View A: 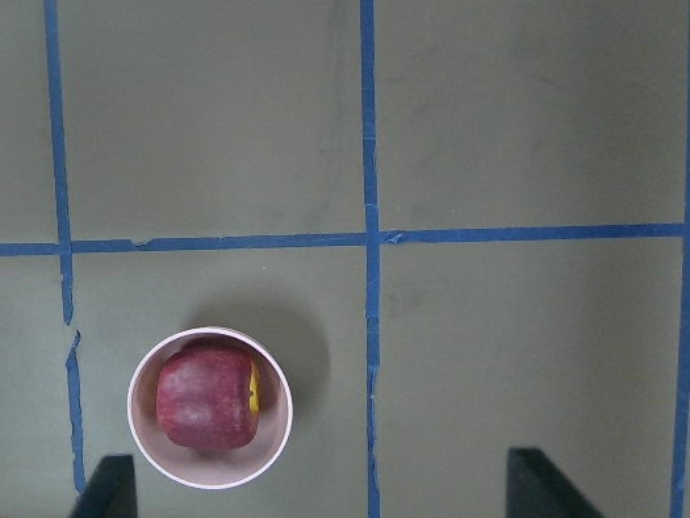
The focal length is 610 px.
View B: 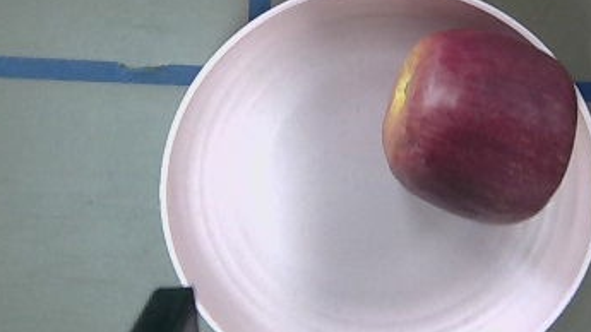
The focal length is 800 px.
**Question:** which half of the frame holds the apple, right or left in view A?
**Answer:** left

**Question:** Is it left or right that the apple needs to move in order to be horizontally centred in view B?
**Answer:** left

